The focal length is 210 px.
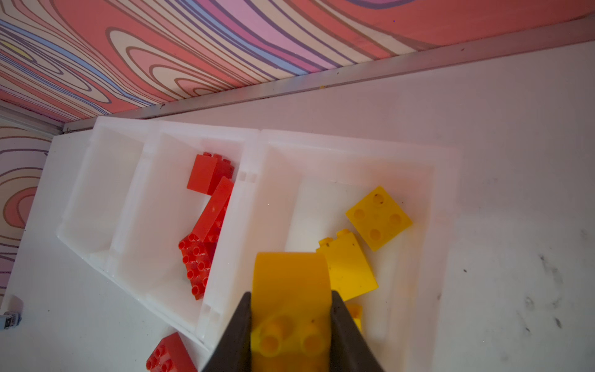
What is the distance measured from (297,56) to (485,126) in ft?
0.646

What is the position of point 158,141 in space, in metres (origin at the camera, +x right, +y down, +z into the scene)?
(-0.128, -0.041, 0.208)

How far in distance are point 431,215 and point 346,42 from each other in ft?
0.650

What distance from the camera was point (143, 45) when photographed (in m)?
0.266

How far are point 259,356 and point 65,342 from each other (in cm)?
45.6

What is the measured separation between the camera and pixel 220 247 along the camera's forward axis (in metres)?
0.150

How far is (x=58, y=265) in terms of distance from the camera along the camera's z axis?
37.8cm

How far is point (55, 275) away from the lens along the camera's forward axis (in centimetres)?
37.6

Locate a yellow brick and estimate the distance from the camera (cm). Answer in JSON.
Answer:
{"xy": [289, 276], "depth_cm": 8.1}

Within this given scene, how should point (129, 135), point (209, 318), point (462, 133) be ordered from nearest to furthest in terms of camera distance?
point (209, 318) < point (462, 133) < point (129, 135)

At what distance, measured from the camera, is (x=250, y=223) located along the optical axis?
14.8cm

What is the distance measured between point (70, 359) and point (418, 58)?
0.598m

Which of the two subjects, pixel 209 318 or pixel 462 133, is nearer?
pixel 209 318

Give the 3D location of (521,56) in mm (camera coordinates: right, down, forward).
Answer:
(192, -98, 170)

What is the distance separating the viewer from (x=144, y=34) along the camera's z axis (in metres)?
0.251

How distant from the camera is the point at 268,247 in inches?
6.91

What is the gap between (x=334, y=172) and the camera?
17.3cm

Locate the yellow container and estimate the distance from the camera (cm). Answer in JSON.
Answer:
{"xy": [354, 141], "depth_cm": 12.7}

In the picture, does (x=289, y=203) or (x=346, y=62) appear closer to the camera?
(x=289, y=203)
